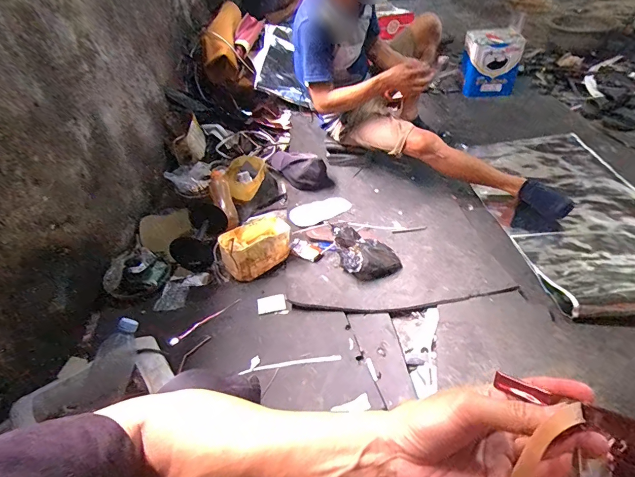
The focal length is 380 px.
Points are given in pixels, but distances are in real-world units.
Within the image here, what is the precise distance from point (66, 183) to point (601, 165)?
5.797ft

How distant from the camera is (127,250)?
1.064 meters

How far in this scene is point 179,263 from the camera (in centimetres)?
110.3

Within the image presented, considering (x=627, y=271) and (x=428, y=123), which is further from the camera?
(x=428, y=123)

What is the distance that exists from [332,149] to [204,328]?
0.916 metres

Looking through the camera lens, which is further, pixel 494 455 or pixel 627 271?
pixel 627 271

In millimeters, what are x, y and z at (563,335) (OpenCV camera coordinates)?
(533, 211, 818)

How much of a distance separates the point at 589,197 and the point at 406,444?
135.3 cm

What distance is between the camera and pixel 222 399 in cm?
34.0

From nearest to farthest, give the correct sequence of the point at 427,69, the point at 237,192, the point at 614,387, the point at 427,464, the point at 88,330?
the point at 427,464 < the point at 614,387 < the point at 88,330 < the point at 427,69 < the point at 237,192

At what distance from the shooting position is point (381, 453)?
0.909ft

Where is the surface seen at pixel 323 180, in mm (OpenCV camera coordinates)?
(22, -219, 1439)

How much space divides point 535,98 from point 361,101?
106.8cm

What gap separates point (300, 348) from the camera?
33.87 inches

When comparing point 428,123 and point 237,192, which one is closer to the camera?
point 237,192

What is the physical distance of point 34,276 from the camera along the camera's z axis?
82.9cm

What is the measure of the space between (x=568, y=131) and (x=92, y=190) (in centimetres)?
183.7

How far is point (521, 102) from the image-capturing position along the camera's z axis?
184.4 cm

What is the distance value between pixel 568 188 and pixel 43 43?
61.30 inches

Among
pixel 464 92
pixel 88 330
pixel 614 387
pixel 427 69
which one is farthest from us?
pixel 464 92

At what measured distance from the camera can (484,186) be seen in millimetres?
1356

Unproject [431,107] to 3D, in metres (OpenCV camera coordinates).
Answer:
(0.597, -0.682, 1.971)

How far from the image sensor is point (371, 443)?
0.282 m
